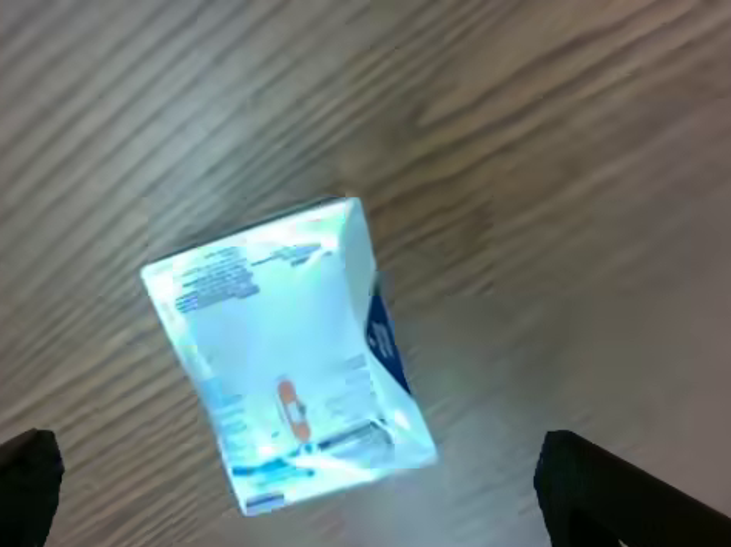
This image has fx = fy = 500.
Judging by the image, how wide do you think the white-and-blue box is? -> 2.9 inches
